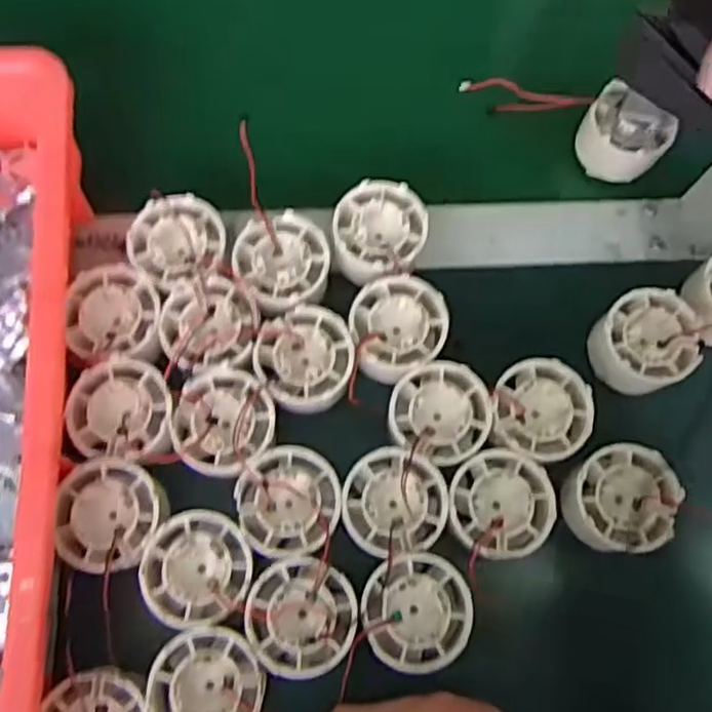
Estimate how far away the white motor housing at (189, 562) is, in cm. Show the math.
Edges: (195, 509), (195, 626)
Real span ≈ 5.8 cm
Span in pixels = 626 - 509 = 117 px
Focal length ≈ 710 px
Distance from the camera = focal length · real span / span in pixels = 710 · 5.8 / 117 = 35.2 cm
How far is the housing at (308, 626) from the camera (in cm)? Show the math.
Edges: (301, 556), (301, 681)
Real span ≈ 6.0 cm
Span in pixels = 681 - 556 = 125 px
Distance from the camera = focal length · real span / span in pixels = 710 · 6.0 / 125 = 34.1 cm
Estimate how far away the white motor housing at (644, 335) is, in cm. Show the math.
Edges: (586, 344), (701, 344)
Real span ≈ 6.3 cm
Span in pixels = 701 - 586 = 115 px
Distance from the camera = focal length · real span / span in pixels = 710 · 6.3 / 115 = 38.9 cm
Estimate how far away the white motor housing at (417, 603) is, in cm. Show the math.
Edges: (416, 552), (416, 675)
Real span ≈ 6.0 cm
Span in pixels = 675 - 552 = 123 px
Distance from the camera = focal length · real span / span in pixels = 710 · 6.0 / 123 = 34.6 cm
